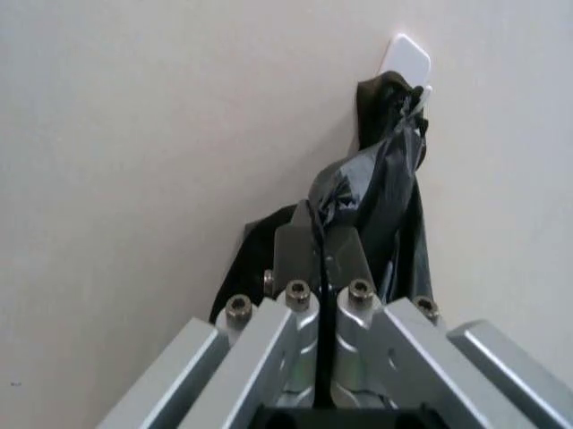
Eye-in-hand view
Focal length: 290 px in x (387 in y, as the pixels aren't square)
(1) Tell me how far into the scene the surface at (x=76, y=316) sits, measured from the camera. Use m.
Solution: Looks like 0.256 m.
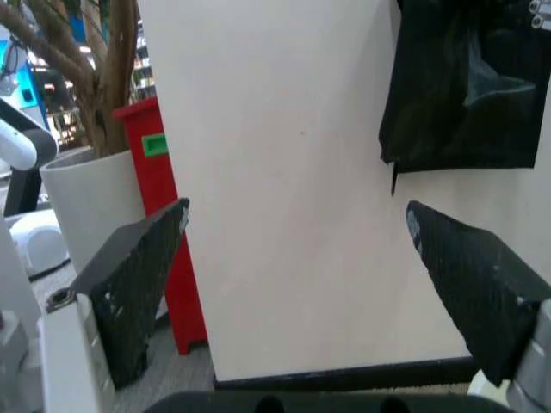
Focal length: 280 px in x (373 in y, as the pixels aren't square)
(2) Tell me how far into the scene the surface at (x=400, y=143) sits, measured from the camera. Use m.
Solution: Looks like 0.409 m.
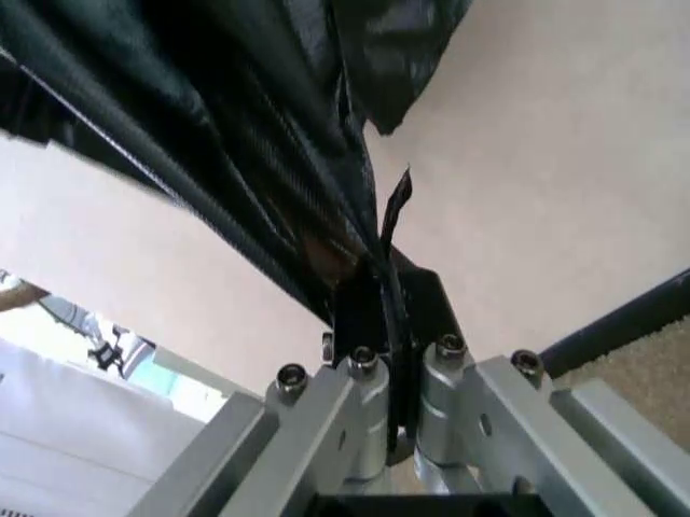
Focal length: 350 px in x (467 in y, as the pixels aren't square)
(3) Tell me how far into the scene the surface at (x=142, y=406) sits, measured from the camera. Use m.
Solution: Looks like 1.011 m.
